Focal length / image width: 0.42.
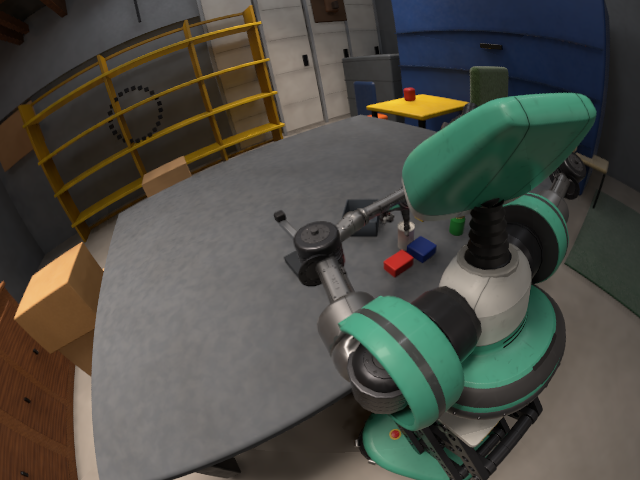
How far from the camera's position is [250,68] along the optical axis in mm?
4123

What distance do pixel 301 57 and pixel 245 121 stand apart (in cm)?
170.7

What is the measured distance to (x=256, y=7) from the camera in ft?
11.48

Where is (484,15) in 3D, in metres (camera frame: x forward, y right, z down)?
(1.987, 1.939, -2.646)

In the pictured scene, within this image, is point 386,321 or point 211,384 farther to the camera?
point 211,384

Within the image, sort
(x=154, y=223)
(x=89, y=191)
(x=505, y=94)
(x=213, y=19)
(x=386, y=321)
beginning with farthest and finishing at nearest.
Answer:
(x=89, y=191)
(x=213, y=19)
(x=505, y=94)
(x=154, y=223)
(x=386, y=321)

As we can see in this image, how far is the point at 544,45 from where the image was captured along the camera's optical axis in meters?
1.62

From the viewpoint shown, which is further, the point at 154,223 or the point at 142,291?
the point at 154,223

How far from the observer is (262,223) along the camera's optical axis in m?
1.27

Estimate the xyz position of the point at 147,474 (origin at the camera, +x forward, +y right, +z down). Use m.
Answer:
(0.428, -0.466, 0.634)

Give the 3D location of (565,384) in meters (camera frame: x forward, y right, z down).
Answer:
(0.915, 1.375, 0.809)

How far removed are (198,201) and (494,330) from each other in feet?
5.64

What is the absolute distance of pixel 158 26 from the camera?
2.96 m

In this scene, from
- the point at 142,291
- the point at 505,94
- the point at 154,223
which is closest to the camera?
the point at 142,291

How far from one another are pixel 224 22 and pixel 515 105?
5.24 metres

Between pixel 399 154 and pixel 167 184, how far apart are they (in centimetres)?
283.5

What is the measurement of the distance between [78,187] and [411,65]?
610.3cm

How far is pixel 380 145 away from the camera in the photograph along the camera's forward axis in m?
1.83

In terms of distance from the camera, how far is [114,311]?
0.95 meters

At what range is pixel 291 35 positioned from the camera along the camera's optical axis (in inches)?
162.51

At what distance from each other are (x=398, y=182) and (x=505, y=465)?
156.6cm

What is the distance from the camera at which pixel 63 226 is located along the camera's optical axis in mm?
3626

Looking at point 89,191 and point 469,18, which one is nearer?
point 469,18
